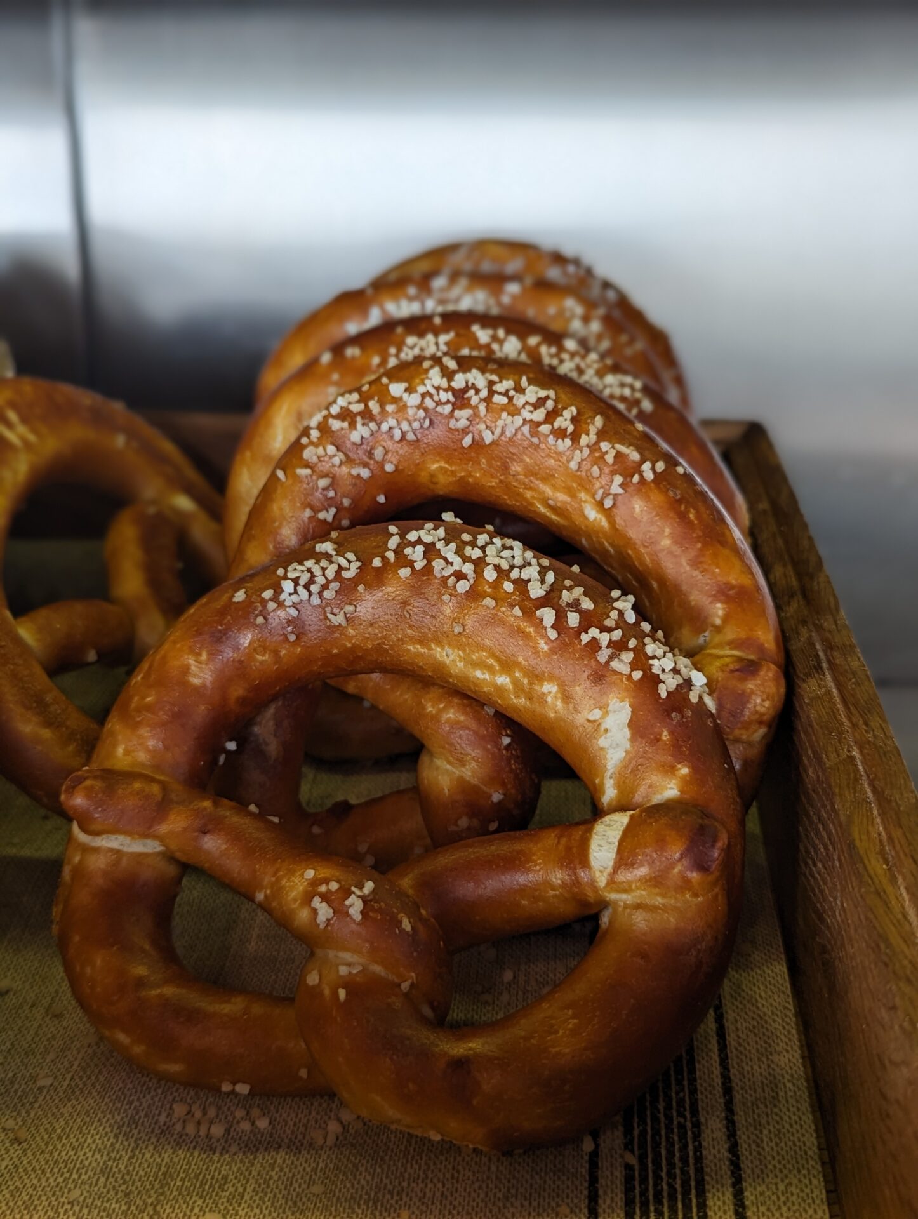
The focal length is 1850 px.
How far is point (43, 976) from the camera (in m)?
0.452
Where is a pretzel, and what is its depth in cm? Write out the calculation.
Position in the image: (432, 895)
Edge pixels: (71, 851), (739, 851)
Apparent size = 739 − 71 = 668 px
Actual size ≈ 15.0 cm
Distance = focal length × actual size ÷ apparent size = 1850 × 15.0 ÷ 668 = 41.5 cm
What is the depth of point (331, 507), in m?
0.469
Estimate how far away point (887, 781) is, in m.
0.404
